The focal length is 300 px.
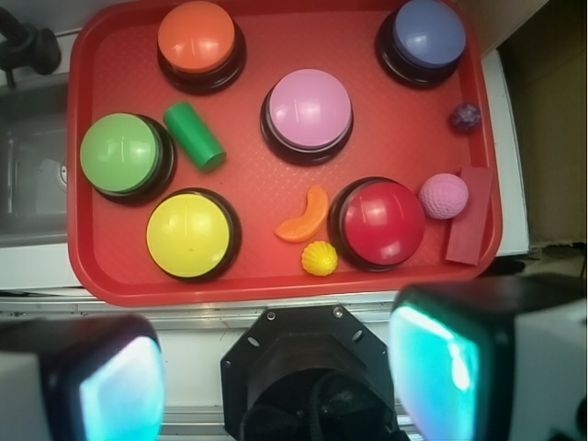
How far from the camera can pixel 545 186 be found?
11.14 inches

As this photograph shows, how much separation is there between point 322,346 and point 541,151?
0.953 ft

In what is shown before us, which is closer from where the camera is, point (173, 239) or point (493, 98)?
point (173, 239)

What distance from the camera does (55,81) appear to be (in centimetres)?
29.4

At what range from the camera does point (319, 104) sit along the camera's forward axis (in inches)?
10.15

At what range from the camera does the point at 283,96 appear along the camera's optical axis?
0.260 m

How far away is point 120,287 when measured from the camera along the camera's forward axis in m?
0.279

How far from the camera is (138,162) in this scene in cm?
25.6

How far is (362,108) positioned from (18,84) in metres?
0.364

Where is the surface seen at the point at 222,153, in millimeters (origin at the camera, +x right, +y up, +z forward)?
(-51, 64, 275)

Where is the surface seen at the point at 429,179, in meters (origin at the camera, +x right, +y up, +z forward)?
(0.136, 0.041, 0.271)

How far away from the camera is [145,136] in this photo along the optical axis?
0.844 feet

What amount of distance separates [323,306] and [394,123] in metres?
0.191

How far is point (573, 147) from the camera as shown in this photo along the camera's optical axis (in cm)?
24.9

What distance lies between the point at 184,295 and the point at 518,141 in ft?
1.236

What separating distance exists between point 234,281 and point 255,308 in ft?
0.106

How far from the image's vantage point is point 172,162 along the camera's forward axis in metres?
0.280

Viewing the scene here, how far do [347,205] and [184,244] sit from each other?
142 mm

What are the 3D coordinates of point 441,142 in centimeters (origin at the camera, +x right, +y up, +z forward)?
(16.3, 8.2, 29.8)
